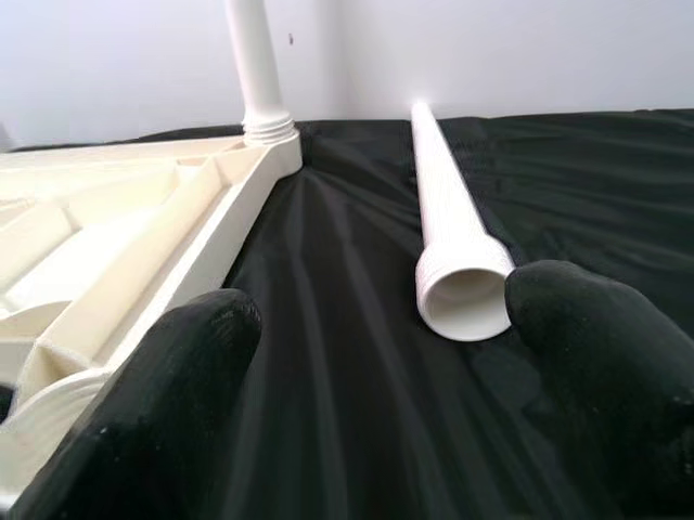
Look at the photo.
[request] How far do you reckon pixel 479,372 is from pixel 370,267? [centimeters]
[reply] About 10.7cm.
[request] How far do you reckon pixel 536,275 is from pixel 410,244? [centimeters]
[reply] About 21.5cm.
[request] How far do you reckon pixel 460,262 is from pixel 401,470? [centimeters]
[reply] About 9.2cm.
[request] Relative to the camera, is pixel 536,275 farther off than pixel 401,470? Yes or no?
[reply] No.
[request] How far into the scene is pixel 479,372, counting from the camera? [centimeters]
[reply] About 20.3cm.
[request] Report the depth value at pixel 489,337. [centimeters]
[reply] About 21.3cm.
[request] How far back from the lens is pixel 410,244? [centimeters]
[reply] About 30.8cm.
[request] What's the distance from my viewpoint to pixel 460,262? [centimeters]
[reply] About 20.2cm.
